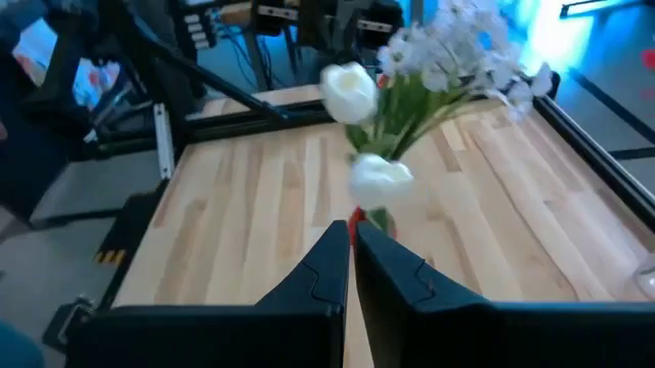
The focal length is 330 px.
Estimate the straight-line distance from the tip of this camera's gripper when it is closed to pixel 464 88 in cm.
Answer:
22.8

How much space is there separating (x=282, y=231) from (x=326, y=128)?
27.3 centimetres

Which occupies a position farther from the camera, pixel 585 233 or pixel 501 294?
pixel 585 233

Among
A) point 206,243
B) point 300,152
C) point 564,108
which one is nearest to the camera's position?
point 206,243

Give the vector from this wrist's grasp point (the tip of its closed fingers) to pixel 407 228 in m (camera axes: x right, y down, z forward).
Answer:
(0.107, 0.050, 0.368)

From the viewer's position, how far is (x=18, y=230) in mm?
1968

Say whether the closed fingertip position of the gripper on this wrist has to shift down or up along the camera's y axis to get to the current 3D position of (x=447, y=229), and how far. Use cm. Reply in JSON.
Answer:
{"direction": "down", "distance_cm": 5.0}

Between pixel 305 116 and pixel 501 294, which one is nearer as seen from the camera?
pixel 501 294

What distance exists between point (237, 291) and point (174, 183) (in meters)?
0.301

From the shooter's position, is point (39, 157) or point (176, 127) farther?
point (39, 157)

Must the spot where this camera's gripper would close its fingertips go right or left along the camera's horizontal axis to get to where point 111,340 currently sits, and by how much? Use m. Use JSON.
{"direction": "left", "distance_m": 0.032}

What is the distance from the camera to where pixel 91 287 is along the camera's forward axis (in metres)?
1.564

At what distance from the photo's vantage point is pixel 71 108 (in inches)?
27.19

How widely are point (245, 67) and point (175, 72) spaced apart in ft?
3.894

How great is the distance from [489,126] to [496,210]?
20.8 centimetres

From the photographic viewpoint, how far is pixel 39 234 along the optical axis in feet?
6.254

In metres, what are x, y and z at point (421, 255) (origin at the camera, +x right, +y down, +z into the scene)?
(0.127, 0.099, 0.442)

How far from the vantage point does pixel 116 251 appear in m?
1.708

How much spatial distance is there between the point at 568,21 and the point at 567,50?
585 millimetres

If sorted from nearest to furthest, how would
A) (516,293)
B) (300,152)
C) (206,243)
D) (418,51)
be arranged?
(418,51) → (516,293) → (206,243) → (300,152)

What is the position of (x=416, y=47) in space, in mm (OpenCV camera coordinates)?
(77, -115, 284)

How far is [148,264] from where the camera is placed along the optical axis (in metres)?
0.506

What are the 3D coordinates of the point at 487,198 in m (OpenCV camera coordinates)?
(0.240, 0.027, 0.492)

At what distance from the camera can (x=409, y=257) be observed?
0.078 metres

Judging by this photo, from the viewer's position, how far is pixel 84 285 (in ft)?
5.173

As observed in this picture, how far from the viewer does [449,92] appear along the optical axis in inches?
11.39

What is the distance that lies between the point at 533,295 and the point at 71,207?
2478 mm
